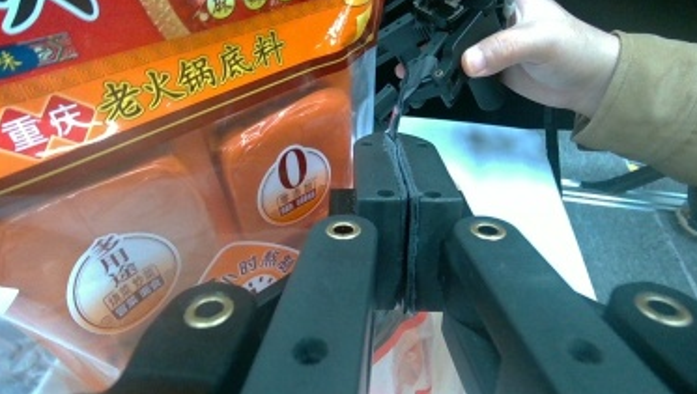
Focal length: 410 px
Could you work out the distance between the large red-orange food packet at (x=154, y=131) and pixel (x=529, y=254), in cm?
10.8cm
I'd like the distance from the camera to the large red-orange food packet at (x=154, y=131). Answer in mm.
122mm
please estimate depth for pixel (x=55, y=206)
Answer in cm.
11.3cm
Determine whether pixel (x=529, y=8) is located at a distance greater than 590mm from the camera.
no
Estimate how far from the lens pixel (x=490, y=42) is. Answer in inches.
9.7in
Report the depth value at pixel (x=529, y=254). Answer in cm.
7.0cm
